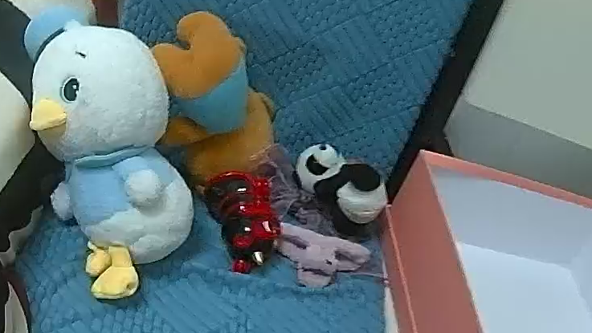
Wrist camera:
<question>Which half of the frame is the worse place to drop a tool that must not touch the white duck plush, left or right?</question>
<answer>left</answer>
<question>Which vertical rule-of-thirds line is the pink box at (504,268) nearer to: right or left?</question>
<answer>right</answer>
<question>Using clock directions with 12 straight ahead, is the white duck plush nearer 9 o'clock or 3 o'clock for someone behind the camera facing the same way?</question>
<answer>9 o'clock</answer>
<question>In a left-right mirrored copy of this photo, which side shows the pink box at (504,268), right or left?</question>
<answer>left</answer>
